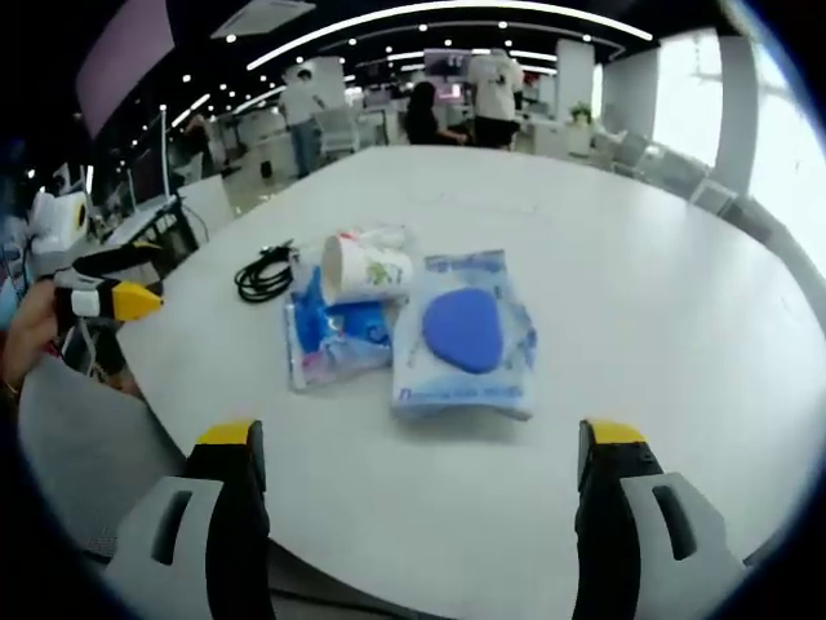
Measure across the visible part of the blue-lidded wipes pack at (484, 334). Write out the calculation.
Actual size: about 13.4 cm
Endpoints: (393, 331), (535, 336)
Apparent size = sqrt((535 - 393)^2 + (336 - 331)^2) = 142 px
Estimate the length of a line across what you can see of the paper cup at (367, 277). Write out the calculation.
Actual size: about 5.4 cm
Endpoints: (367, 244), (367, 300)
Apparent size = 300 - 244 = 56 px
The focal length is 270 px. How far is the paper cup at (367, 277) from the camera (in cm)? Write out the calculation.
Distance = focal length * actual size / apparent size = 270 * 5.4 / 56 = 26.0 cm
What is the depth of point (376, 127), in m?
3.020
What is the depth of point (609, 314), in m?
0.266
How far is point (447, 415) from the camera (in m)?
0.205
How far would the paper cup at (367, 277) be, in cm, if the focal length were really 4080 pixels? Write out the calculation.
Distance = focal length * actual size / apparent size = 4080 * 5.4 / 56 = 393.4 cm
